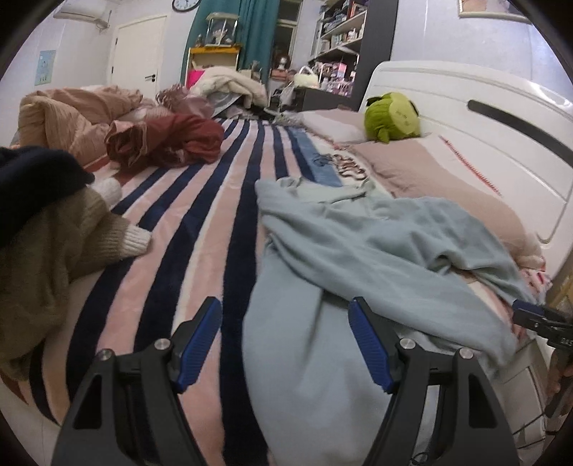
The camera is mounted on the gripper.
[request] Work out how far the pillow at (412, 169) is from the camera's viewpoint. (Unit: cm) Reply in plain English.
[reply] The distance from the camera to the pillow at (412, 169) is 46.9 centimeters.
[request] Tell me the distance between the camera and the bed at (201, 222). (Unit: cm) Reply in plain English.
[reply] The bed at (201, 222) has a depth from the camera of 28.1 centimeters.
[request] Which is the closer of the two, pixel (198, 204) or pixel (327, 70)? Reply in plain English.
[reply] Of pixel (198, 204) and pixel (327, 70), the shallower in depth is pixel (198, 204).
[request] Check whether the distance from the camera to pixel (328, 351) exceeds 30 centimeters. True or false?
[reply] False
